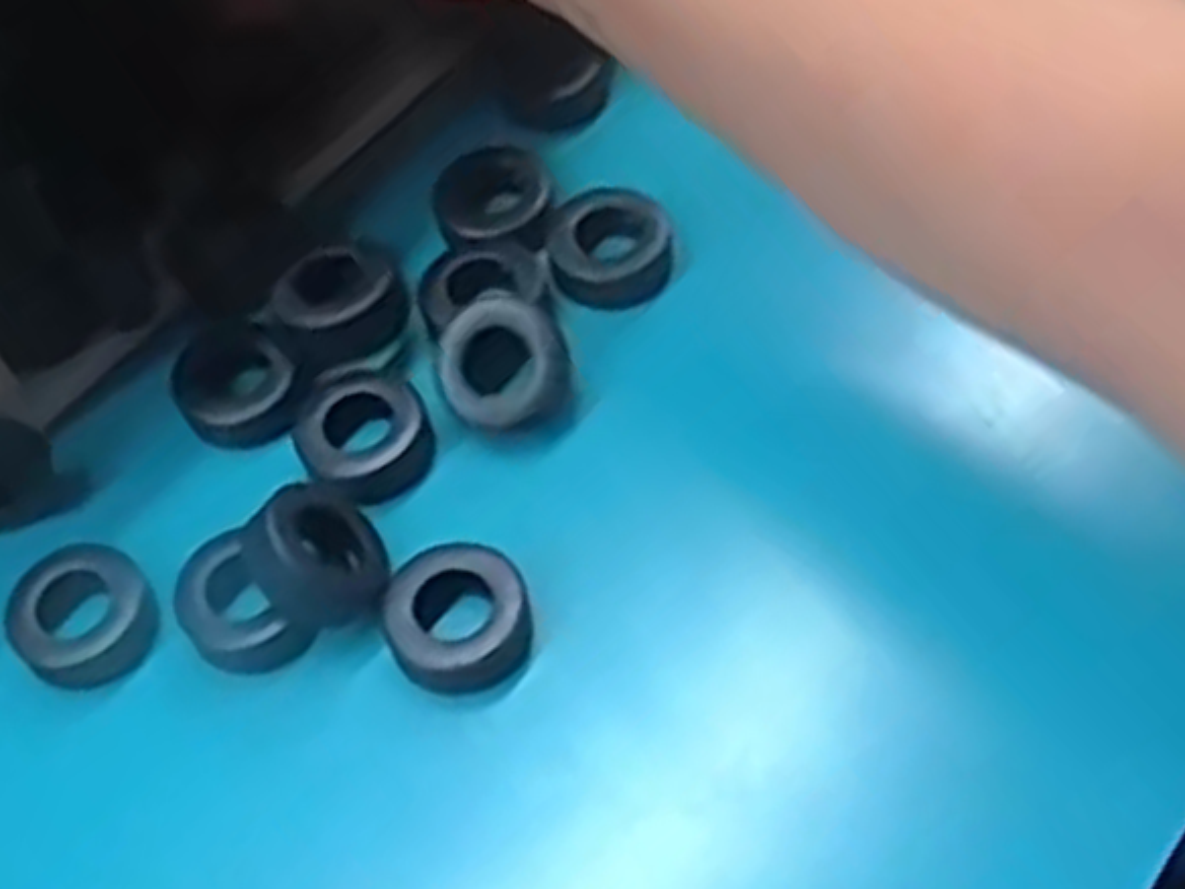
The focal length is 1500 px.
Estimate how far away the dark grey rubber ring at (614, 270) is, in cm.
44.7
